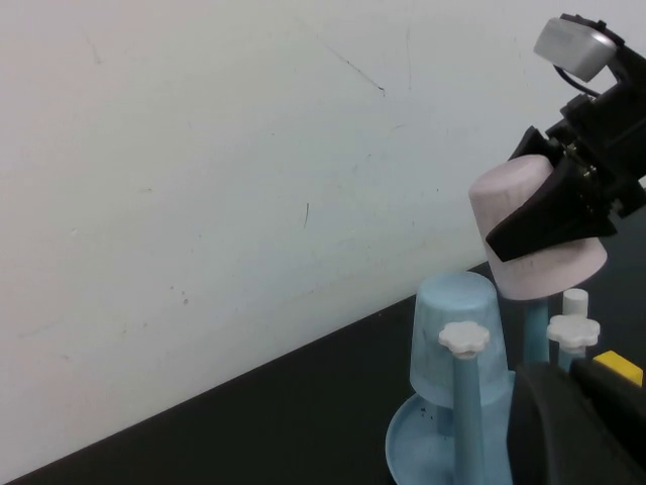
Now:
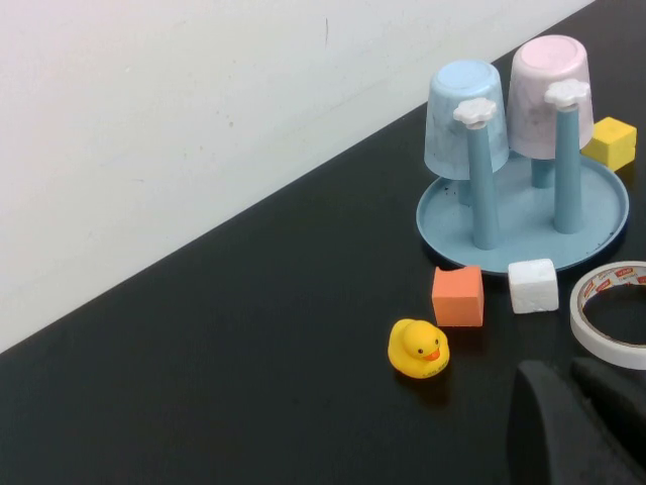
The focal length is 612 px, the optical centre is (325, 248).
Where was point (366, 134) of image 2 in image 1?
[338, 327]
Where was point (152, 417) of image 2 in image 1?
out of view
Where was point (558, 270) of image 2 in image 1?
out of view
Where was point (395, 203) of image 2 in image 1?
[361, 417]
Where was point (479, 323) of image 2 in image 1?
out of view
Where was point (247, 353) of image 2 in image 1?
out of view
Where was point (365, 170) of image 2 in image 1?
[332, 369]
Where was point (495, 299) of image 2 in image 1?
out of view
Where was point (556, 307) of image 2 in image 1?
out of view
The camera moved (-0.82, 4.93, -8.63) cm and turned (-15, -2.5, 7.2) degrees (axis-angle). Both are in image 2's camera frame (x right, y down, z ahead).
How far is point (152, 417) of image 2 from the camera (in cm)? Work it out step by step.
Same point in image 1: out of view, so can't triangulate
Estimated depth ≈ 53.7 cm
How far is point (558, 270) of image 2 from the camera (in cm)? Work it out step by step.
Same point in image 1: out of view, so can't triangulate
Estimated depth ≈ 55.9 cm
